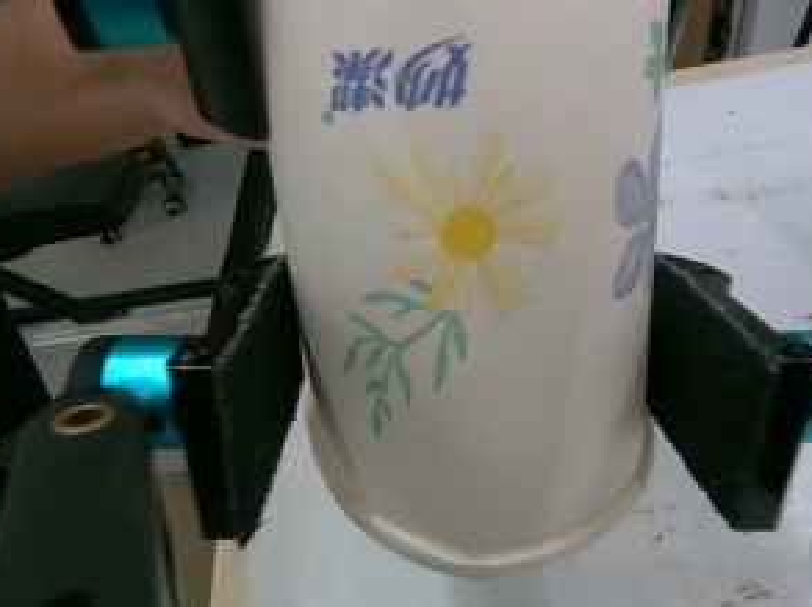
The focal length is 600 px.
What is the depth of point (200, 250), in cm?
167.2
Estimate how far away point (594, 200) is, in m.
0.078
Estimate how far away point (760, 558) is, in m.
0.193
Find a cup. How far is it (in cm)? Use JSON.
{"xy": [466, 112], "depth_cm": 7.2}
